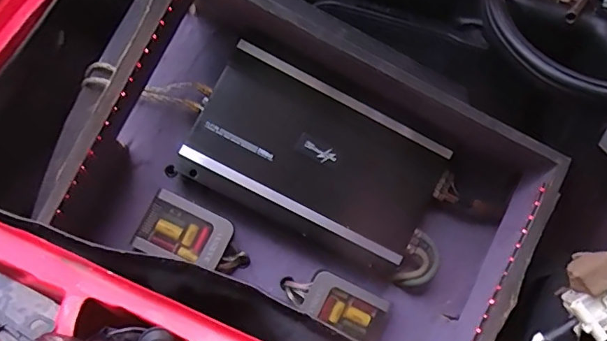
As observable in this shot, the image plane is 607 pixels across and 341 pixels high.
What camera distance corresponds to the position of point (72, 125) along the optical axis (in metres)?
0.723

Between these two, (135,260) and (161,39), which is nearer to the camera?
(135,260)

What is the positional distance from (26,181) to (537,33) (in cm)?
72.3

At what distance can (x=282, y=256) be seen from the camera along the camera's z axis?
28.33 inches

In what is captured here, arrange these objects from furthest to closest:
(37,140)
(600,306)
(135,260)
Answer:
(37,140), (135,260), (600,306)

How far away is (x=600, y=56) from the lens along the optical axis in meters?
0.580

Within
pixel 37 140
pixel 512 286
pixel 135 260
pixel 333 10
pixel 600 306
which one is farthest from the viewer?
pixel 333 10

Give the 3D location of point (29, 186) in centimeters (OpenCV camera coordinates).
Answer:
(-38.7, 2.3, 69.1)

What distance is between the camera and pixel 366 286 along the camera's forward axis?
0.724 metres

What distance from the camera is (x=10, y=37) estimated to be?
683 mm

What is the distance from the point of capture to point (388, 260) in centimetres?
70.9

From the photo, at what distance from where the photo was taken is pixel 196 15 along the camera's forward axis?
771mm

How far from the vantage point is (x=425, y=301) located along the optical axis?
0.743 m

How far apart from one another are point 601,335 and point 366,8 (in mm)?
657

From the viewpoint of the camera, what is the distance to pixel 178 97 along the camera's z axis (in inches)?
27.97

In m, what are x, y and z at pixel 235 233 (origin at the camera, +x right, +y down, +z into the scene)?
(-0.100, 0.093, 0.716)

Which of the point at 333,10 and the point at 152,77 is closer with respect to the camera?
the point at 152,77

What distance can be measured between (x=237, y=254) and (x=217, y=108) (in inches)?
8.43

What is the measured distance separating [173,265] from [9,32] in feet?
1.562

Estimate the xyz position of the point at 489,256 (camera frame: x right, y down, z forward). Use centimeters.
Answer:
(26.7, 12.2, 68.8)

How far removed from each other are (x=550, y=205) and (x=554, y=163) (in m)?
0.057

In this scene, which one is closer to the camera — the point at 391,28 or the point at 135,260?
the point at 135,260

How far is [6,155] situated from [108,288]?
0.344 metres
